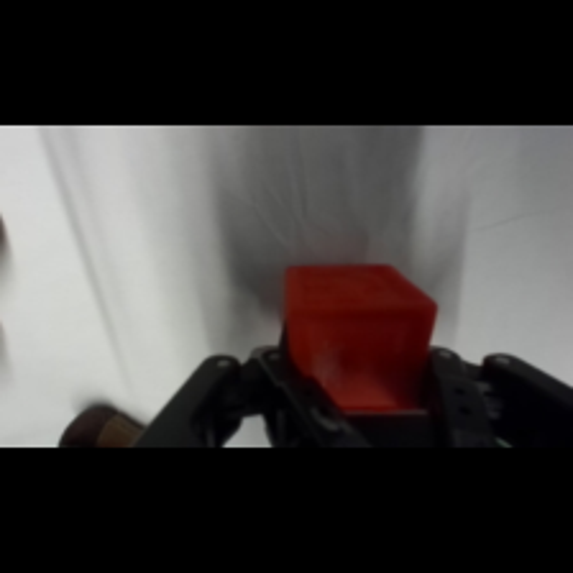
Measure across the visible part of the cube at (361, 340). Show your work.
True size ~ 5.6 cm
Edge pixels: (287, 340), (428, 340)
Size in pixels = 428 - 287 = 141 px
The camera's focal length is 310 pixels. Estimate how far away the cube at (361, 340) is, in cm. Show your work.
Distance = focal length * true size / size in pixels = 310 * 5.6 / 141 = 12.3 cm
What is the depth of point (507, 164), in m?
0.15
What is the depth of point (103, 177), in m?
0.15
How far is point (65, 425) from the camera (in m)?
0.21
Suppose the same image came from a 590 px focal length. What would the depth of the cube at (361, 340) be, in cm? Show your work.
Distance = focal length * true size / size in pixels = 590 * 5.6 / 141 = 23.4 cm
